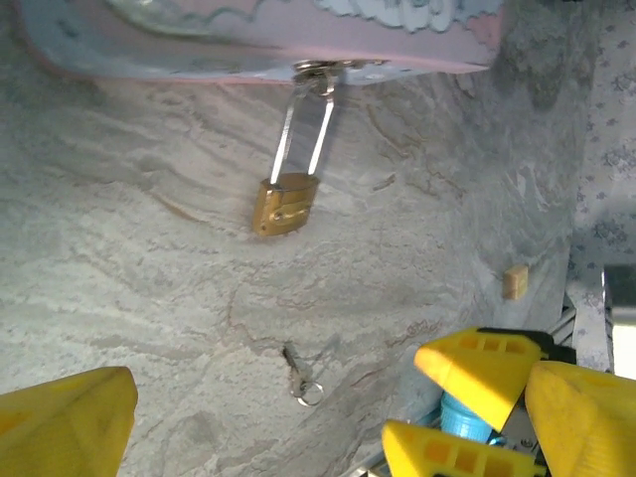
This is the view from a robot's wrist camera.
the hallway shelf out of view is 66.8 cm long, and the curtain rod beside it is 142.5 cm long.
fingertips—the key near [298, 373] distance? Reply in plain English. Answer: It measures 5.4 in.
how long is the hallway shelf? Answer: the hallway shelf is 66.8 cm long.
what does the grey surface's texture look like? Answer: it looks like rough stone with wavy, rippled lines.
How much do I need to move up or down, in my own frame, to center the gripper on the padlock near [284, 205]? Reply in plain English. Answer: I'd say 0.3 in up.
The pastel tin near [199, 45]: lateral and vertical shift needed to align the TCP? Reply in plain English. Answer: Approximately 1.1 in to the left and 2.9 in up.
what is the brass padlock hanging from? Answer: it's hooked on the metal clasp of the pink and pale blue box.
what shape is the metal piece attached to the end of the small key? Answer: a round ring
